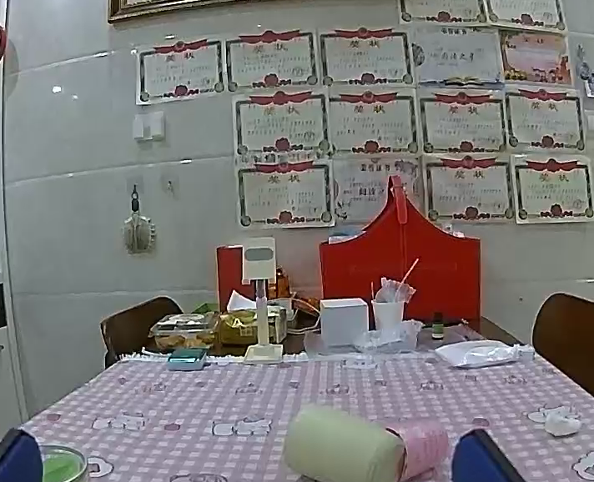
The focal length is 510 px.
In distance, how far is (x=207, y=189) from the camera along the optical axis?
1532 mm

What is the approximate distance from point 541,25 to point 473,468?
5.561 ft

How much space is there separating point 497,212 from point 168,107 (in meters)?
1.045

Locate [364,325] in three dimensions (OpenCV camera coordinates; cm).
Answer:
(14.4, 17.8, 108.5)

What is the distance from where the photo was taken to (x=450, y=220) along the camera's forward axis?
4.838ft

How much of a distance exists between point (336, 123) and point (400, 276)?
1.654ft

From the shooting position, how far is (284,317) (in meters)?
1.199

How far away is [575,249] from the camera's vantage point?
144.4cm

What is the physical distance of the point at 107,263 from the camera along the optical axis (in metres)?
1.565

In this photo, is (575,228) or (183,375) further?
(575,228)

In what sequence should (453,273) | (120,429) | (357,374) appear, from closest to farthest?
1. (120,429)
2. (357,374)
3. (453,273)

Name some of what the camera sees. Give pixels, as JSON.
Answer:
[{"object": "red bag", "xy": [399, 266]}]

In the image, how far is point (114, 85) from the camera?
1543mm

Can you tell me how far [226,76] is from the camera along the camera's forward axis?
1.513 meters

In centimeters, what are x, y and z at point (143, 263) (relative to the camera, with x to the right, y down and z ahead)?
(-47.7, 6.8, 155.5)

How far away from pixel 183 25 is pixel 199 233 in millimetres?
671

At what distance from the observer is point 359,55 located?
1.478 meters

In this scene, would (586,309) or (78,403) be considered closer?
(78,403)
